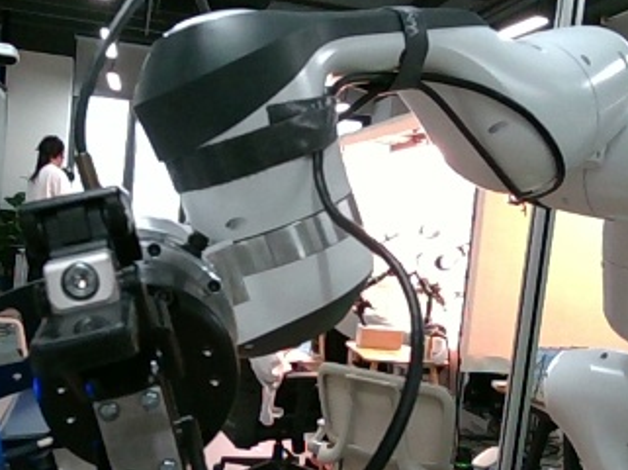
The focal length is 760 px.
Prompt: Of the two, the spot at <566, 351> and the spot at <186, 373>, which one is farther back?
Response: the spot at <566, 351>

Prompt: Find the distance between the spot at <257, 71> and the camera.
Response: 41 centimeters

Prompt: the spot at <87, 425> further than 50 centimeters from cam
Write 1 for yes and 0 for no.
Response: 0

